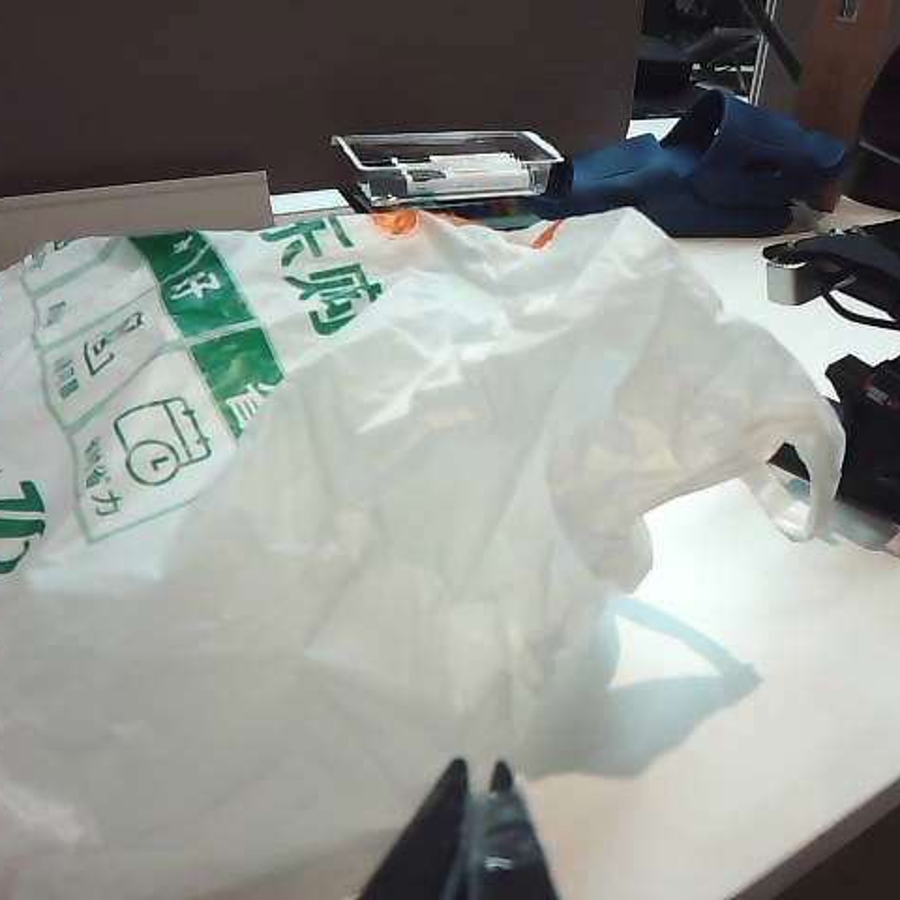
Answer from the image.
Q: can u tell if the bag at (321, 525) is left or right of gripper
A: Left
Q: What's the camera depth reading for the bag at (321, 525)?
A: About 9 in
